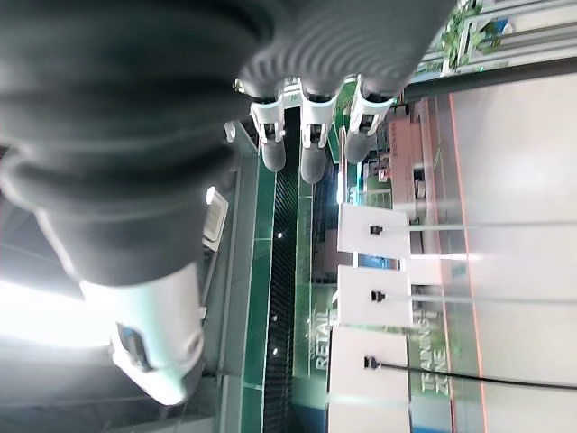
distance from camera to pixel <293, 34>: 7 centimetres
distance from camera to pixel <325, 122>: 15 centimetres
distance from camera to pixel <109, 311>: 11 centimetres
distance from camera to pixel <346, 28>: 6 centimetres
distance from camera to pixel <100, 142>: 6 centimetres
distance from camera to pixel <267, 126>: 15 centimetres
